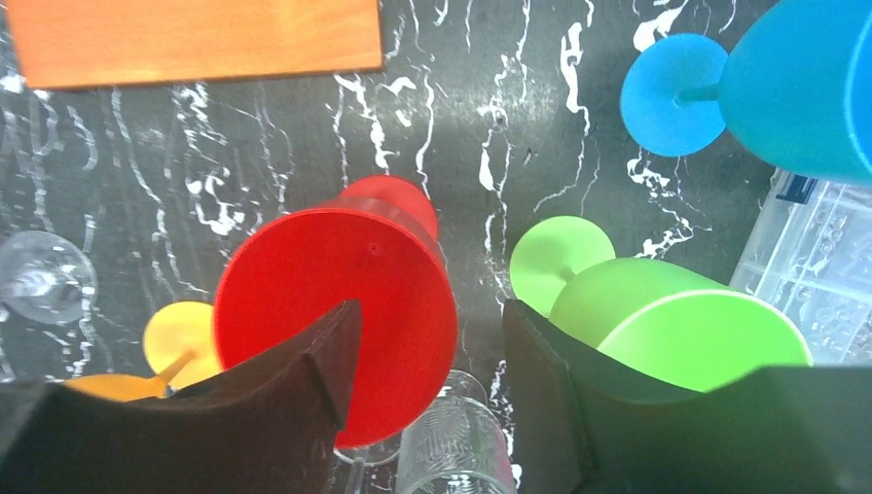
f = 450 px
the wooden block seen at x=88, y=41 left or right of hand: Left.
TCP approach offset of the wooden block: 178 millimeters.
